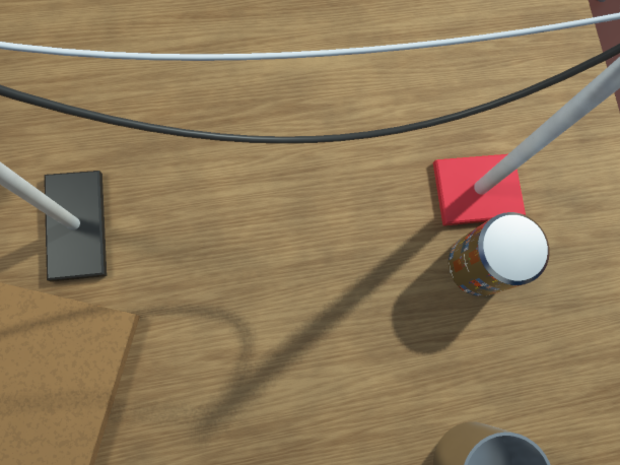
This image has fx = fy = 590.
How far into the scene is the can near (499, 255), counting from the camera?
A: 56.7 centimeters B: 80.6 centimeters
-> A
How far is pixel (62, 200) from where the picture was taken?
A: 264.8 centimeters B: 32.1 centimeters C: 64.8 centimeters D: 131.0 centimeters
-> C
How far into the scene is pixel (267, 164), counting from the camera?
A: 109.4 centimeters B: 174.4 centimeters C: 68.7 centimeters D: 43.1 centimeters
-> C
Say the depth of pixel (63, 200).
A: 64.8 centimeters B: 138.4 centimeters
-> A
